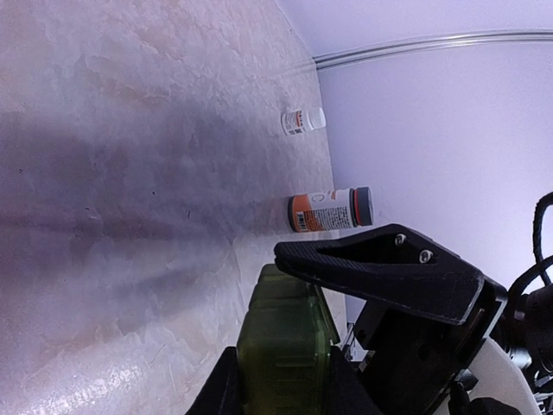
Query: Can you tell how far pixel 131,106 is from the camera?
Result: Its depth is about 17.1 cm.
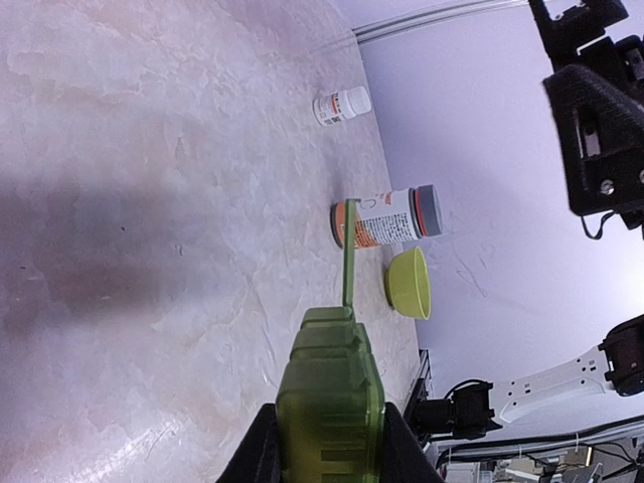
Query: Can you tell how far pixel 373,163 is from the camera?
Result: Its depth is about 58.8 cm.
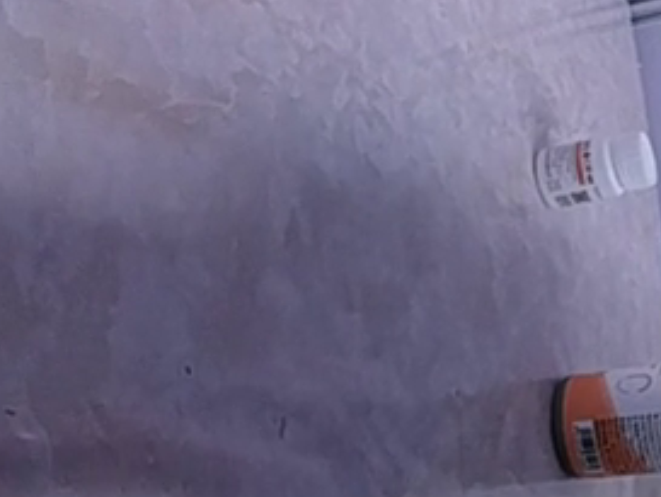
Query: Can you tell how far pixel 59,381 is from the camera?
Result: Its depth is about 16.9 cm.
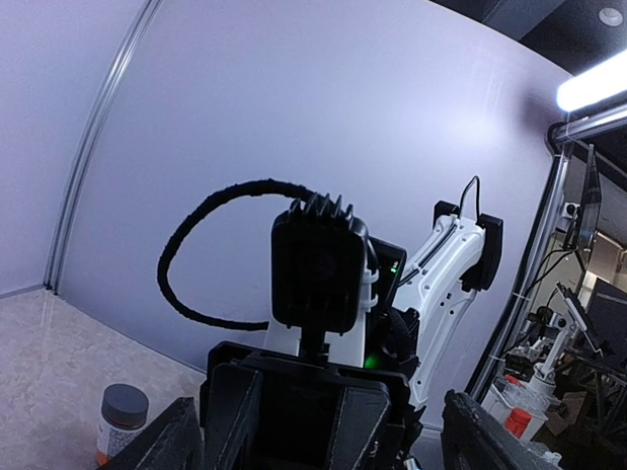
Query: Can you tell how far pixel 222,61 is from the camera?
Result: Its depth is about 69.4 cm.
